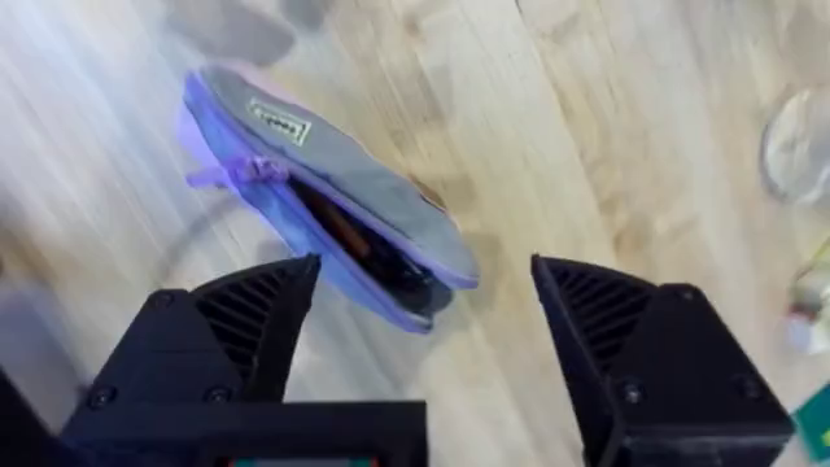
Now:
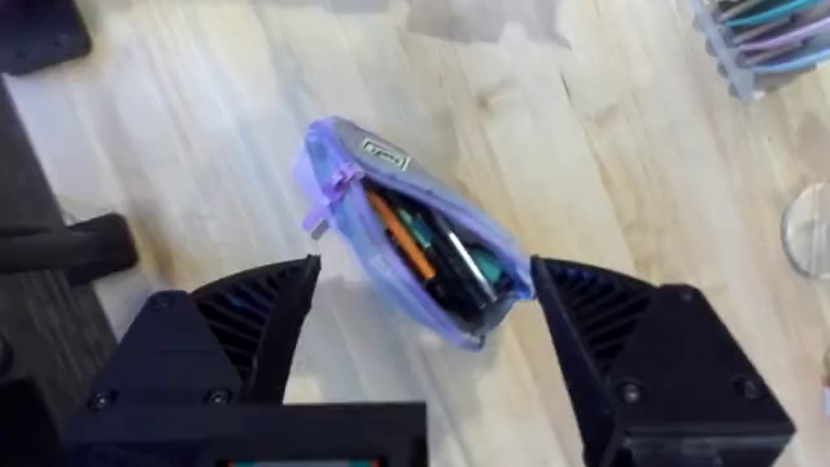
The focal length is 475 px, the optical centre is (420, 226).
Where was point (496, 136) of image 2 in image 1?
[431, 68]
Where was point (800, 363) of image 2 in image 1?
[769, 290]
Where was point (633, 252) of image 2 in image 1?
[597, 192]
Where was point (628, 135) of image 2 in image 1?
[591, 52]
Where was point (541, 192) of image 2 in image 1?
[490, 132]
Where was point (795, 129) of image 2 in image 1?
[785, 28]
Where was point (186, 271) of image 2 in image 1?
[67, 270]
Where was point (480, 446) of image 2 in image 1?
[437, 413]
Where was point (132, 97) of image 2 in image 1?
out of view
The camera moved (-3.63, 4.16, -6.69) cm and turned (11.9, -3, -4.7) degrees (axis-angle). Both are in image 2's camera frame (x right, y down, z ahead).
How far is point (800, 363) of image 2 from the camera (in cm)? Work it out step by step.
Same point in image 1: (769, 290)
Lens distortion: small
With the camera's turn undone = (769, 290) rotated by (-11.9, 3, 4.7) degrees = (820, 433)
Shift in y = 433 - 363 = 70 px
Pixels from centre = 433 - 226 = 207 px
Depth = (focal length * move down - pixels from centre * move ahead) / shift = (475 * 4.16 - 207 * (-6.69)) / 70 = (1976 - (-1384.83)) / 70 = 3360.83 / 70 = 48.0 cm
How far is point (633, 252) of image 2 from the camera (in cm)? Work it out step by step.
Same point in image 1: (597, 192)
Lens distortion: small
With the camera's turn undone = (597, 192) rotated by (-11.9, 3, 4.7) degrees = (626, 308)
Shift in y = 308 - 252 = 56 px
Pixels from centre = 308 - 226 = 82 px
Depth = (focal length * move down - pixels from centre * move ahead) / shift = (475 * 4.16 - 82 * (-6.69)) / 56 = (1976 - (-548.58)) / 56 = 2524.58 / 56 = 45.1 cm
